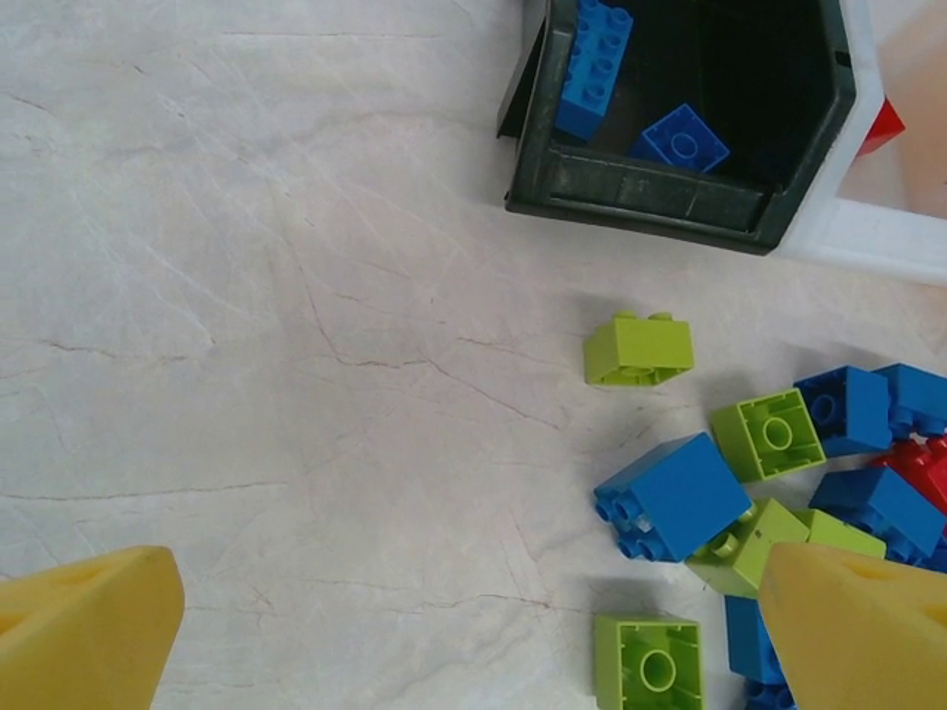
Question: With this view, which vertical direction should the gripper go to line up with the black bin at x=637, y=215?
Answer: up

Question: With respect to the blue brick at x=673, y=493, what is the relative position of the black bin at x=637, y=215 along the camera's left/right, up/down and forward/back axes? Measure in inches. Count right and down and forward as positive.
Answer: -0.2, -4.2, 1.2

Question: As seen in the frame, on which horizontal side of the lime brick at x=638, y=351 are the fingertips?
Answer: left

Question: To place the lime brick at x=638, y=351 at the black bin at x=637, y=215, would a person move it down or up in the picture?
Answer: up

